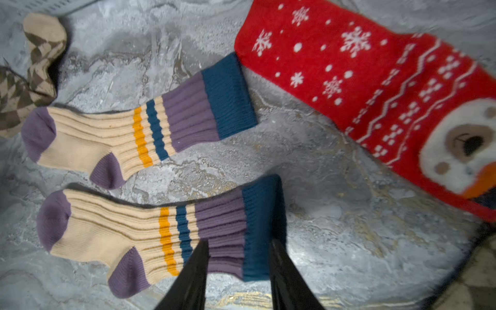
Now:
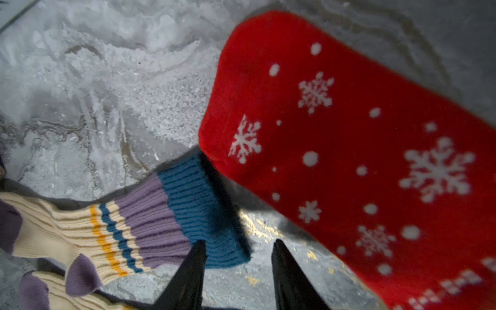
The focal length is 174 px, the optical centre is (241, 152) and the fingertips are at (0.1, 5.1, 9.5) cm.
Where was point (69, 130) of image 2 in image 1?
[135, 56]
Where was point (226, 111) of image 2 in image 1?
[253, 26]
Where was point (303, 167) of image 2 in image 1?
[293, 53]
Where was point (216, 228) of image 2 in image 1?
[237, 99]
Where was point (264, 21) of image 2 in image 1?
out of view
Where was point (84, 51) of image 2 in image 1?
[165, 6]
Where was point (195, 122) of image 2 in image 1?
[231, 41]
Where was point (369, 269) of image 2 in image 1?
[330, 105]
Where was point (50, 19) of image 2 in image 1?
out of view
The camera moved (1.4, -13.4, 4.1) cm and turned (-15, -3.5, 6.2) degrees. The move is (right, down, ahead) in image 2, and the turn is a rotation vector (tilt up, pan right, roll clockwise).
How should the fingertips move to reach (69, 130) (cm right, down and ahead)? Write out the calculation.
Match in image 1: (135, 56)
Lens distortion: small
Without the rotation = (135, 56) rotated by (15, 3.5, -6.2) degrees = (117, 6)
Shift in y = 6 − 130 = -124 px
Pixels from centre = 6 − 152 = -146 px
Depth = (focal length × move down − pixels from centre × move ahead) / shift = (174 × (-13.4) − (-146) × 4.1) / (-124) = (-2331.6 − (-598.6)) / (-124) = -1733 / (-124) = 14.0 cm
Right of the camera ≈ -13.9 cm
Down from the camera ≈ -1.6 cm
From the fingertips = (right, down, depth) − fingertips = (-13.9, -1.6, 14.0) − (0.1, 5.1, 9.5) = (-14.0, -6.7, 4.5) cm
Between the fingers? no
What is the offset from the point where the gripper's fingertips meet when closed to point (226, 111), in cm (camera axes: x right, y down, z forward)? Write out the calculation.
Match in image 1: (253, 26)
Lens distortion: small, but non-square pixels can throw off triangulation
Depth by eye ≈ 9.4 cm
Right of the camera = (x − centre x) × depth / focal length = (226 − 241) × 9.4 / 174 = -0.8 cm
Down from the camera = (y − centre y) × depth / focal length = (111 − 152) × 9.4 / 174 = -2.2 cm
From the fingertips = (right, down, depth) − fingertips = (-0.8, -2.2, 9.4) − (0.1, 5.1, 9.5) = (-0.9, -7.3, -0.1) cm
Between the fingers? no
